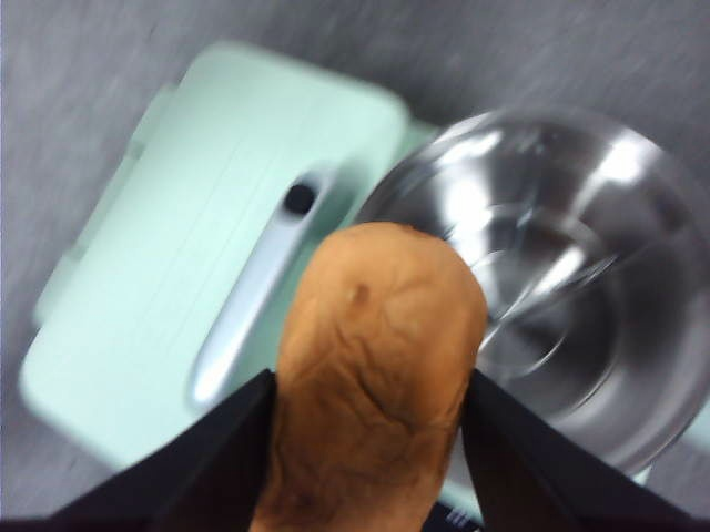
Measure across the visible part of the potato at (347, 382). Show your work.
Physical size ≈ 4.0 cm
Endpoints: (276, 365), (459, 411)
Apparent size = √((459 − 276)² + (411 − 365)²) = 189 px
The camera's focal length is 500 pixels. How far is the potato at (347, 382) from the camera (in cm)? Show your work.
Distance = focal length × physical size / apparent size = 500 × 4.0 / 189 = 10.6 cm
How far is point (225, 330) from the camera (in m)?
0.241
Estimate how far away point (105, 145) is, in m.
0.448
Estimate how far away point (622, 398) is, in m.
0.202
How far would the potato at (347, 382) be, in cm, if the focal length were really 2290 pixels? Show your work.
Distance = focal length × physical size / apparent size = 2290 × 4.0 / 189 = 48.5 cm
